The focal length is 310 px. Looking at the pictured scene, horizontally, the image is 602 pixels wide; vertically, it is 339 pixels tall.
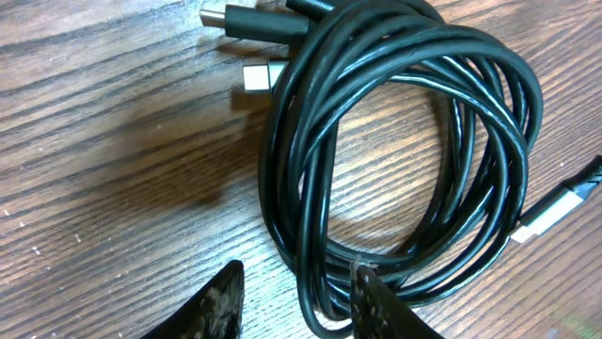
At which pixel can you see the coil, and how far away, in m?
(310,141), 0.086 m

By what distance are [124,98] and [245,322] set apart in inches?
4.07

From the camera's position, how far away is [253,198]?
0.122 metres

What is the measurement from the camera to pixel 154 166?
0.359 ft

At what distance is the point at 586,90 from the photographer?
15.8cm

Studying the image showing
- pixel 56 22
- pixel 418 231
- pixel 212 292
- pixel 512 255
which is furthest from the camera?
pixel 512 255

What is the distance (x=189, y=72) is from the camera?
4.15 inches

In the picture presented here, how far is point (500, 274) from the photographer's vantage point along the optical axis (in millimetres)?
174

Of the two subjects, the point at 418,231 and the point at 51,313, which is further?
the point at 418,231

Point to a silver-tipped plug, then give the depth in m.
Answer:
[256, 76], 0.089 m

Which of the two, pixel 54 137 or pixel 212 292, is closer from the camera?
pixel 212 292

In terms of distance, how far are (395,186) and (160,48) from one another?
109mm

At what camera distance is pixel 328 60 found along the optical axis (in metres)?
0.079

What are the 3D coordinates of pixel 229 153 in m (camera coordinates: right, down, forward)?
(-0.027, -0.006, 0.116)

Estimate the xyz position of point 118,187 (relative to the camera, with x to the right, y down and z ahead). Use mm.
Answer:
(-65, 6, 108)

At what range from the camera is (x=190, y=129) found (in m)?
0.110

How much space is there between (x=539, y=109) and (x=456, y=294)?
0.352ft

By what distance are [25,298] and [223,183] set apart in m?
0.080

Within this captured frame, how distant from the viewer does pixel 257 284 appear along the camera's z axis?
0.132m
